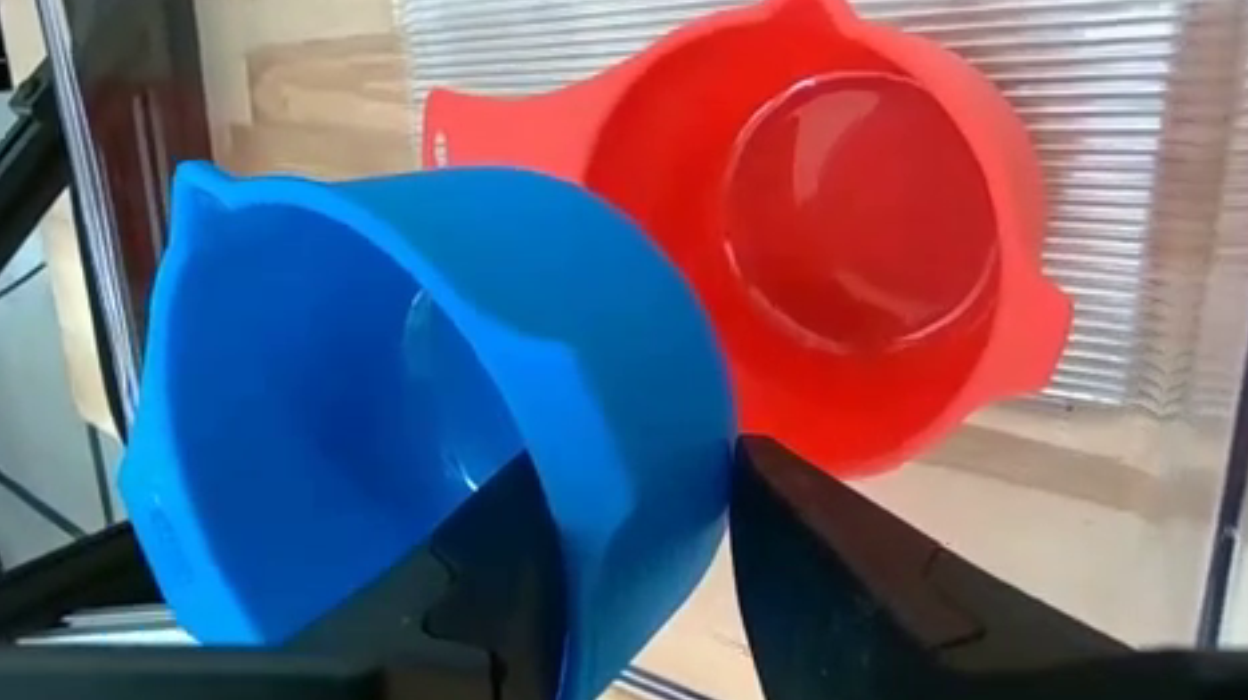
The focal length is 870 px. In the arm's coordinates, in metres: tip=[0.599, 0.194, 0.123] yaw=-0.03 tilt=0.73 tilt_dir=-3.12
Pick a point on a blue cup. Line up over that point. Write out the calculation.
Blue cup: at (378, 378)
Going straight down, the gripper lands at: (961, 261)
Gap right in the picture ≈ -0.050 m
Gap up in the picture ≈ -0.001 m
Picture right, in the arm's axes = (cos(yaw), sin(yaw)) = (cos(-0.03), sin(-0.03)) = (1.000, -0.030)
Picture up, in the arm's axes = (-sin(yaw), cos(yaw)) = (0.030, 1.000)
Move = gap right · picture right + gap up · picture up = -0.050 · (1.000, -0.030) + (-0.001) · (0.030, 1.000) = (-0.050, 0.001) m
Target = tip + move = (0.599, 0.194) + (-0.050, 0.001) = (0.549, 0.195) m
Distance to move = √((-0.050)² + 0.001²) = 0.050 m
Already lined up (within 0.02 m)? 0.050 ≥ 0.02, so no
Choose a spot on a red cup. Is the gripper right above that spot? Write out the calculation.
Red cup: at (856, 191)
Going straight down, the gripper lands at: (961, 261)
Gap right in the picture ≈ -0.025 m
Gap up in the picture ≈ 0.011 m
Picture right, in the arm's axes = (cos(yaw), sin(yaw)) = (cos(-0.03), sin(-0.03)) = (1.000, -0.030)
Picture up, in the arm's axes = (-sin(yaw), cos(yaw)) = (0.030, 1.000)
Move = gap right · picture right + gap up · picture up = -0.025 · (1.000, -0.030) + 0.011 · (0.030, 1.000) = (-0.025, 0.012) m
Target = tip + move = (0.599, 0.194) + (-0.025, 0.012) = (0.574, 0.206) m
Distance to move = √((-0.025)² + 0.012²) = 0.028 m
Lined up (within 0.02 m)? 0.028 ≥ 0.02, so no
